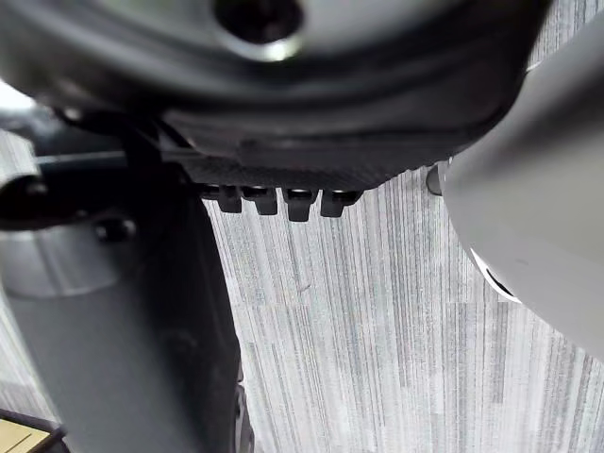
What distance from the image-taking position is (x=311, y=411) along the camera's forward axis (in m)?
0.795

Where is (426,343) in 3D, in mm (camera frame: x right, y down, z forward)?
(283, 270, 680)

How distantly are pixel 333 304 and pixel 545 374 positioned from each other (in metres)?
0.528

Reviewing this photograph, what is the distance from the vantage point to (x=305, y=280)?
0.671 meters

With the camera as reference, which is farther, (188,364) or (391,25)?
(188,364)

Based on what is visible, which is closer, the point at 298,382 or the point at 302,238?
the point at 302,238

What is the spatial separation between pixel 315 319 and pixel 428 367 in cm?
30.2

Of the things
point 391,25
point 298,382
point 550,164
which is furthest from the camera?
point 298,382

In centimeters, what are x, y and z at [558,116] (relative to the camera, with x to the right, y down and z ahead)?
(8.3, -3.8, 9.3)

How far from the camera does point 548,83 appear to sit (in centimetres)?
9.8

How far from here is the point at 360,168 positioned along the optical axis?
6.8 cm

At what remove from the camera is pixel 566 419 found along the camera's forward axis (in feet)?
2.274

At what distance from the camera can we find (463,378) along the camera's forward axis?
0.697 meters

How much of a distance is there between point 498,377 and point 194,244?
86.5 cm

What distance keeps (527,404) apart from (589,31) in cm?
90.7

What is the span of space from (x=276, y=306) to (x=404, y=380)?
375 millimetres

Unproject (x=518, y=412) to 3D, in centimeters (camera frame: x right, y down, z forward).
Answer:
(53.3, 46.3, 71.3)

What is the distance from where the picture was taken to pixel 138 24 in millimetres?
36

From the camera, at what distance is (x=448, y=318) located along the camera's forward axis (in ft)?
2.141

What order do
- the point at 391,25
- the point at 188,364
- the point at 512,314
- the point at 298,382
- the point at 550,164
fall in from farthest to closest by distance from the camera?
the point at 298,382, the point at 512,314, the point at 550,164, the point at 188,364, the point at 391,25

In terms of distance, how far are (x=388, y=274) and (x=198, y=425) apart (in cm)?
61.1

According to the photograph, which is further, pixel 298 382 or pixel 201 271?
pixel 298 382

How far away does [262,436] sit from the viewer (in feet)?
2.782
